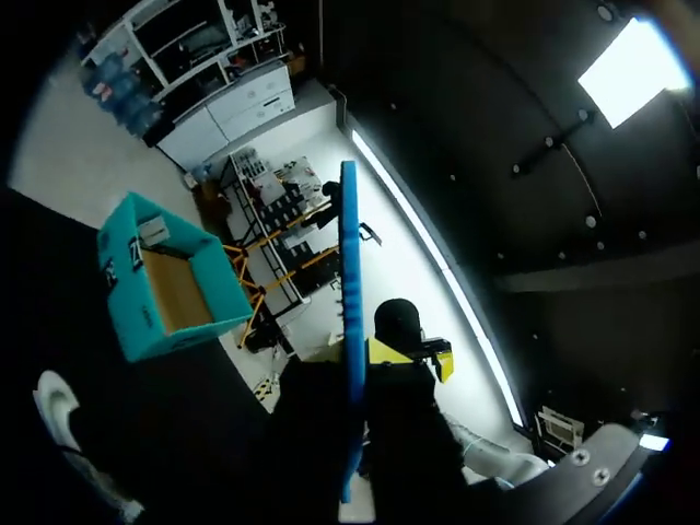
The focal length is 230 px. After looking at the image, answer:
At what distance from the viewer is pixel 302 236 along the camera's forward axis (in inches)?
111.08

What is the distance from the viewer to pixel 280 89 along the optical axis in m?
2.32

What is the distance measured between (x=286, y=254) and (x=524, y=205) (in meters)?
2.99

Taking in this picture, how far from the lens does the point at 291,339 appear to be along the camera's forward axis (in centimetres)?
291.3

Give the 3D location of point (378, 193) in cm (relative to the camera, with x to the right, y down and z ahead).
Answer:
(35.8, -96.6, 337.4)

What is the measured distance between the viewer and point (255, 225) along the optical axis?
9.848 feet

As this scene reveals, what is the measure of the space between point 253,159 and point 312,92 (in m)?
1.44

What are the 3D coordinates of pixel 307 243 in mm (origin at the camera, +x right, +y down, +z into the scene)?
(-600, -175, 2883)

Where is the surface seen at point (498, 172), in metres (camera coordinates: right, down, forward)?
(1.747, -1.038, 2.287)

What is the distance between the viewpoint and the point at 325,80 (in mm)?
3125

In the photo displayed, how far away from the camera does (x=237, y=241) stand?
3004 mm

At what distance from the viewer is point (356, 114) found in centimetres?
327.3

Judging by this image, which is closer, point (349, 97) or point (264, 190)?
point (264, 190)

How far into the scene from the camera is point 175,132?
1.81 m

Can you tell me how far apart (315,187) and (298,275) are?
142.3 cm

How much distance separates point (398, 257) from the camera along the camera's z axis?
318.8 centimetres

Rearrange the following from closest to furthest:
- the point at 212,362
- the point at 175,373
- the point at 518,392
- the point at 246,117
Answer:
the point at 175,373
the point at 212,362
the point at 246,117
the point at 518,392

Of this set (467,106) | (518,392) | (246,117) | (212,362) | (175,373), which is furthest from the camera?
(518,392)

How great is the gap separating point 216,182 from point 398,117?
315.5 centimetres

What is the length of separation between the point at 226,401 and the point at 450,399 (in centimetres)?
361.4

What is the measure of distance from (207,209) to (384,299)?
275.0 centimetres

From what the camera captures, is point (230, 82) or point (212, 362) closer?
point (212, 362)

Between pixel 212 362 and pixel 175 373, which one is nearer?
pixel 175 373
